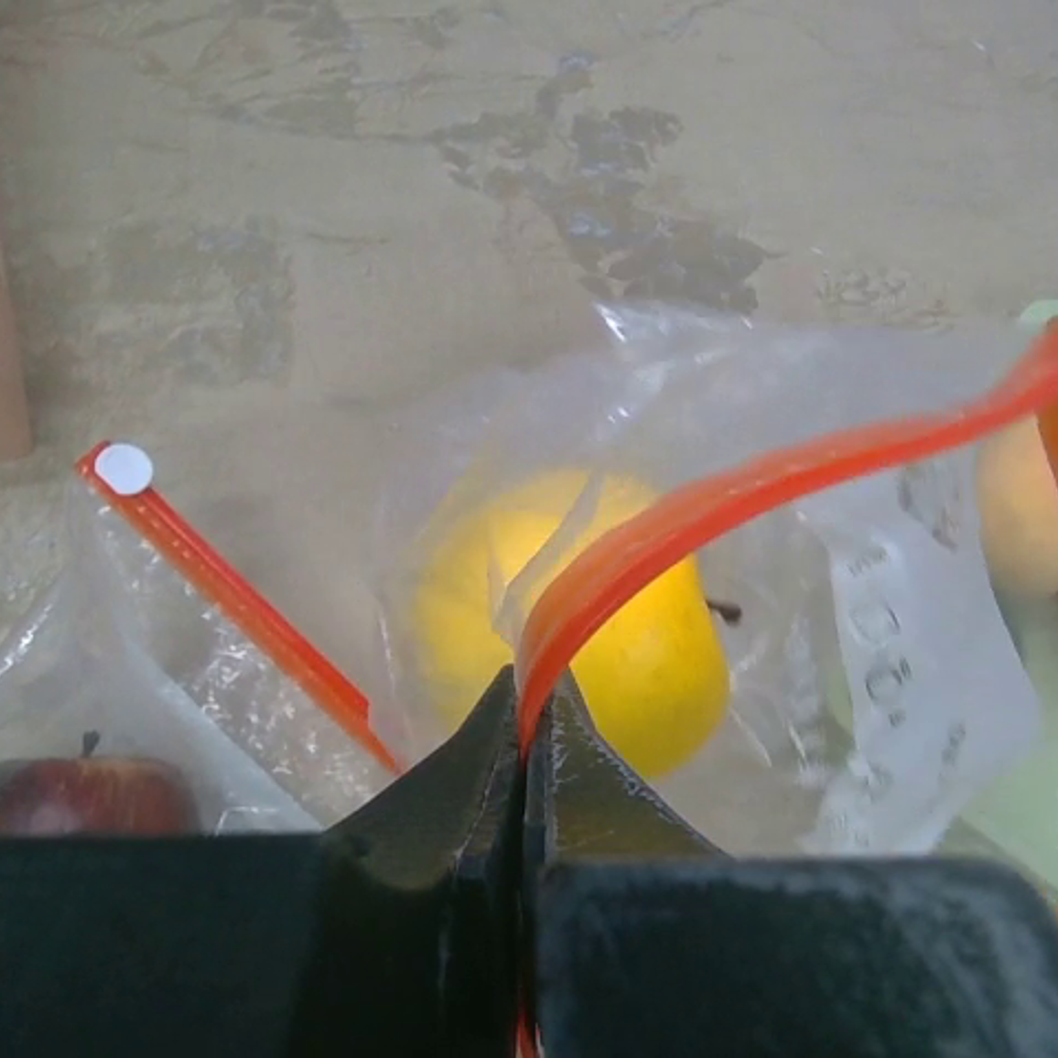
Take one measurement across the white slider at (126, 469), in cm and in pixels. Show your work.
Physical span ≈ 1.7 cm
Endpoints: (103, 447), (144, 487)
Apparent span = √((144 - 103)² + (487 - 447)²) = 57 px
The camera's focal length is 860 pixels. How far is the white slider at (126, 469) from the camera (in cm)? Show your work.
Depth = focal length × physical span / apparent span = 860 × 1.7 / 57 = 25.6 cm
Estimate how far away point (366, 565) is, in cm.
33.5
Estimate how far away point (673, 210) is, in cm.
42.3
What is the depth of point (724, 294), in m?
0.413
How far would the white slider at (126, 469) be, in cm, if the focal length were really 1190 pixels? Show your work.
Depth = focal length × physical span / apparent span = 1190 × 1.7 / 57 = 35.5 cm
